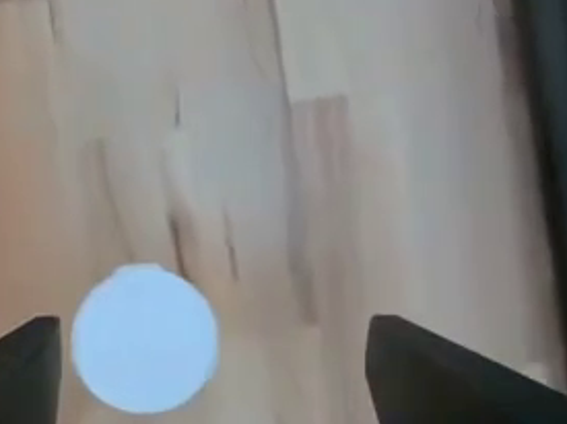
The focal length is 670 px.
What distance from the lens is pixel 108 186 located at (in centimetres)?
26.6

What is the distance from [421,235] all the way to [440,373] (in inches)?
7.84

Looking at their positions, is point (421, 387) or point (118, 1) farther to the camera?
point (118, 1)

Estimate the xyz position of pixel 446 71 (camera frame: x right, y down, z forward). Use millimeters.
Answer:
(64, -57, 290)

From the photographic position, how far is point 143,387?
0.199 metres

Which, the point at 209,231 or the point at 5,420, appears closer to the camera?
the point at 5,420

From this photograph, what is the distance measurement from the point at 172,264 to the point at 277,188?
2.07 inches

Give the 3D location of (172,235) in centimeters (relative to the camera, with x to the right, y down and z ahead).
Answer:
(-4.5, 1.0, 26.9)

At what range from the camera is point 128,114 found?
269 mm

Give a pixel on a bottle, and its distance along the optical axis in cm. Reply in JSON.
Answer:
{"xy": [145, 340], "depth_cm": 20.0}

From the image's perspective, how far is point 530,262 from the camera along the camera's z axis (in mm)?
290

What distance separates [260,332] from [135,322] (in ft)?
0.265

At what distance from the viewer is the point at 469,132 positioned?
29.0 centimetres

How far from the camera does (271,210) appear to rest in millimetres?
275

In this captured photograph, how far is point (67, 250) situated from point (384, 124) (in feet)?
0.454

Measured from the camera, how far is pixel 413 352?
95mm

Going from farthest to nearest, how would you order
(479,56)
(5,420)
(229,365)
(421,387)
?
1. (479,56)
2. (229,365)
3. (421,387)
4. (5,420)

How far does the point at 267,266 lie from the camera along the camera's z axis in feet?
0.898
